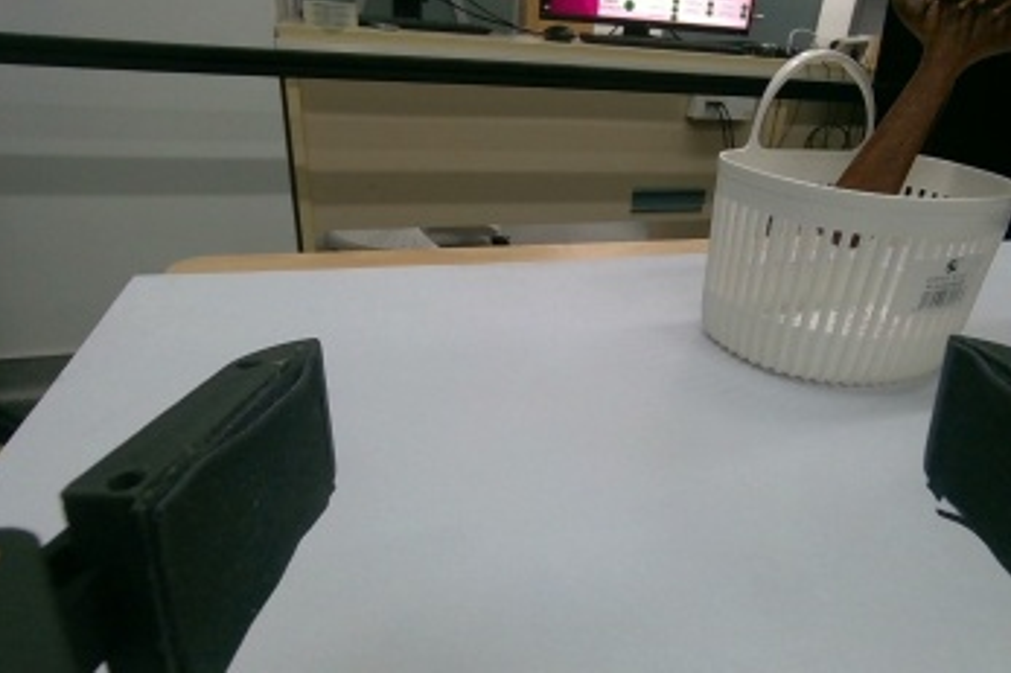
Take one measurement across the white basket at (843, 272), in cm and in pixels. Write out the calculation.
Physical span ≈ 14.4 cm
Edge pixels: (720, 170), (975, 297)
Apparent span = sqrt((975 - 720)^2 + (297 - 170)^2) = 285 px
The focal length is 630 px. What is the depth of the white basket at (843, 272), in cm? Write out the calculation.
Distance = focal length * physical span / apparent span = 630 * 14.4 / 285 = 31.8 cm
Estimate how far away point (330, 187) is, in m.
1.378
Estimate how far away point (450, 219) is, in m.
1.507
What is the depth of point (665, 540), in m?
0.218
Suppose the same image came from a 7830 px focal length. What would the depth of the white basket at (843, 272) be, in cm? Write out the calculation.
Distance = focal length * physical span / apparent span = 7830 * 14.4 / 285 = 395.6 cm
